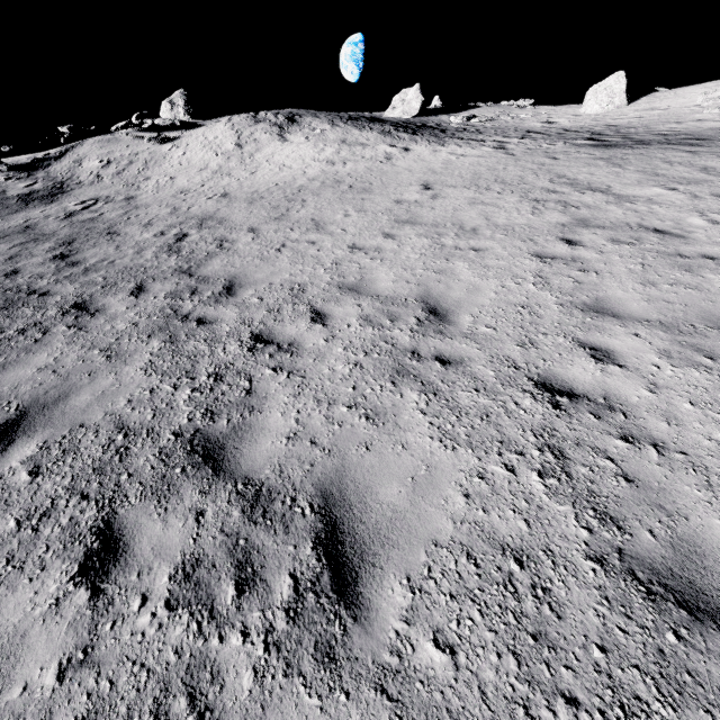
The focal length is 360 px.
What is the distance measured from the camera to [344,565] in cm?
282

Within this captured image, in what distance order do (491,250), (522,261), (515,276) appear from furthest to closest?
1. (491,250)
2. (522,261)
3. (515,276)

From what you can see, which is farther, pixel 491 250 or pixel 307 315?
pixel 491 250

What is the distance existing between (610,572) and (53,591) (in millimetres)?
4202

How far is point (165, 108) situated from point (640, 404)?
119ft

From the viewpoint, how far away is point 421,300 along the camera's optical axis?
6316mm

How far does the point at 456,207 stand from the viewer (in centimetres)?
1062

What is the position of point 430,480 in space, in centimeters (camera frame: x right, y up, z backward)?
(66, -114, -339)

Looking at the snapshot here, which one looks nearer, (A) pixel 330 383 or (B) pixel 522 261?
(A) pixel 330 383

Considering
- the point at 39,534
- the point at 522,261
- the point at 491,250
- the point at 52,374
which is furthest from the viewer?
the point at 491,250

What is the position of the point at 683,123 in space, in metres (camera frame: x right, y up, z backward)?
(16.89, 12.36, -18.80)

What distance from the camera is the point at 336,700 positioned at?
2.19 meters

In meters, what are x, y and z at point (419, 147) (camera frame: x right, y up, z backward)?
(3.14, 11.28, -19.16)

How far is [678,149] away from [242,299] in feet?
56.5

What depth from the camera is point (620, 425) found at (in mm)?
3791

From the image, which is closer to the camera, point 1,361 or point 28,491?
point 28,491

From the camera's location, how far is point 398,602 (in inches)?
102

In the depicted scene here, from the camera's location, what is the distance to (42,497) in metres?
3.42

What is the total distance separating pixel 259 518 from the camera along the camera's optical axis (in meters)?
3.18

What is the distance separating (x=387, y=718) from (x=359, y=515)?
1.28m

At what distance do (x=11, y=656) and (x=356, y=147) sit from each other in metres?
22.2

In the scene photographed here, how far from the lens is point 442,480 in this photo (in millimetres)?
3379

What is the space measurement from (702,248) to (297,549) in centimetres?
894
